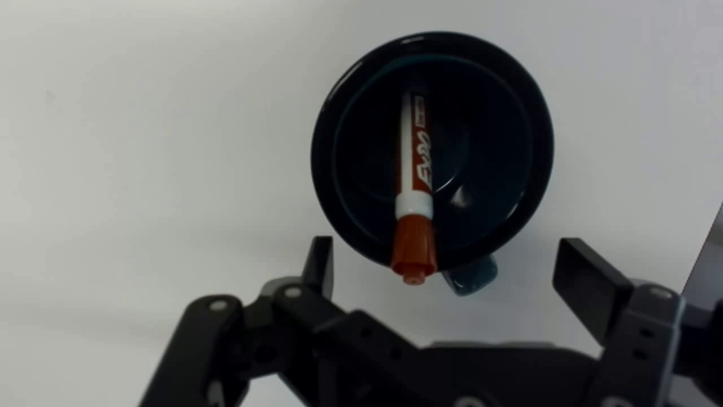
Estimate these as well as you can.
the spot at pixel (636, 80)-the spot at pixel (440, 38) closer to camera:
The spot at pixel (440, 38).
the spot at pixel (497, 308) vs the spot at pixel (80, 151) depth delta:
5.0cm.
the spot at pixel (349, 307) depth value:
28.8cm.
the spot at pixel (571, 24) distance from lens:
24.9cm.
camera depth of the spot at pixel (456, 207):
22.7cm.
